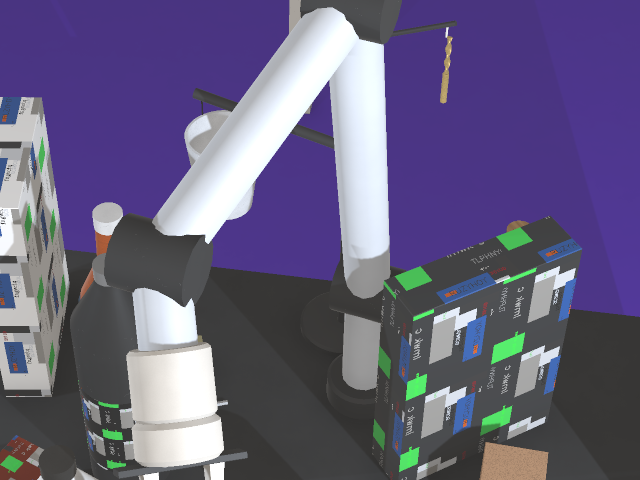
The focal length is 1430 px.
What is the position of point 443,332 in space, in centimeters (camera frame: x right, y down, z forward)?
(12.1, 9.1, 140.6)

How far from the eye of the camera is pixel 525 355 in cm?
151.0

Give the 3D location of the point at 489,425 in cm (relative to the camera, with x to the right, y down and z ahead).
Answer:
(18.5, 20.3, 156.7)

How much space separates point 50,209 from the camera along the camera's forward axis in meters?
1.62

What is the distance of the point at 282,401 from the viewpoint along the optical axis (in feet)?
5.38

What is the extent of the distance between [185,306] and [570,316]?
733 mm

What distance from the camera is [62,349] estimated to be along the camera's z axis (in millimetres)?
1692

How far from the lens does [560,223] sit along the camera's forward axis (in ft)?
10.46

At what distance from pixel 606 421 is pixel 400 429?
0.917ft

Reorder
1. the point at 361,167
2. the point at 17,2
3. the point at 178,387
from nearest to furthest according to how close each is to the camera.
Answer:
the point at 178,387, the point at 361,167, the point at 17,2

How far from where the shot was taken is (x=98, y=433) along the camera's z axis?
1.48 m

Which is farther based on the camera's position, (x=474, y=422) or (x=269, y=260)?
(x=269, y=260)

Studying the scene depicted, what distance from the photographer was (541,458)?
1488 millimetres

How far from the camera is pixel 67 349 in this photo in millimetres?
1692

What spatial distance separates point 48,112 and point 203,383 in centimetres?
240.5

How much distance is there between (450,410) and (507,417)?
0.325 feet

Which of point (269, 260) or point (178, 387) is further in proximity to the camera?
point (269, 260)
